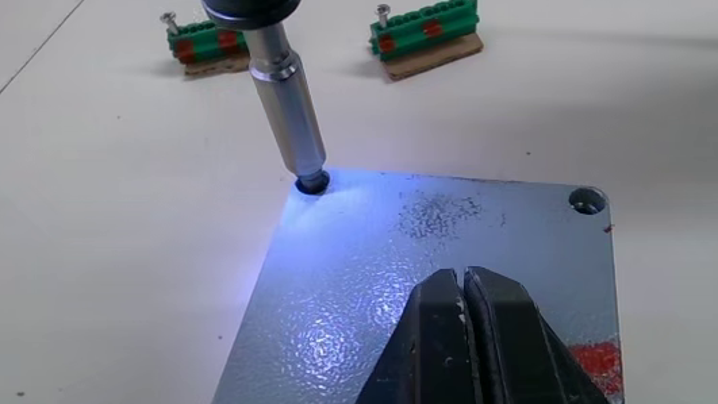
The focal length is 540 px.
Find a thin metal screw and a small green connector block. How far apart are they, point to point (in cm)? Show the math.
Thin metal screw: pixel (168, 16), depth ≈ 23.0 cm
Small green connector block: pixel (444, 22), depth ≈ 22.7 cm
Gap across the image ≈ 12.0 cm
Depth gap = 23.0 − 22.7 = 0.3 cm
Distance = √(gap across the image² + depth gap²) = √(12.0² + 0.3²) = 12.0 cm
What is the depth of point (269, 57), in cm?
10.1
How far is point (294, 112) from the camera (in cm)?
11.5
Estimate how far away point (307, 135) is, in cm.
12.1
